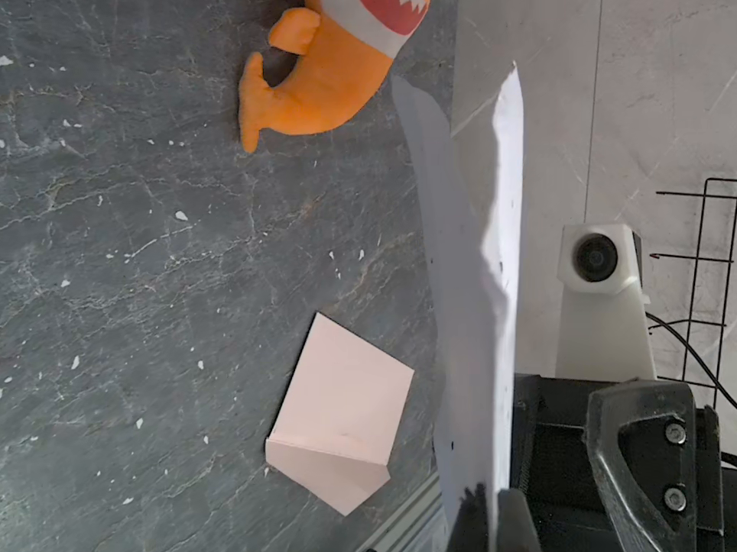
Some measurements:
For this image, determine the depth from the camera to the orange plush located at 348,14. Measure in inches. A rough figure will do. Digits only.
16
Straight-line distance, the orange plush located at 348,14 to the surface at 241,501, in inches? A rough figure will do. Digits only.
15
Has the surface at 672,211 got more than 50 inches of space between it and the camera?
nope
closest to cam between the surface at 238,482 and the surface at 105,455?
surface at 105,455
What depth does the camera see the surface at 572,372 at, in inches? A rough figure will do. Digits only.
9
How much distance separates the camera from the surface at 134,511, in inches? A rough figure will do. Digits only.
16
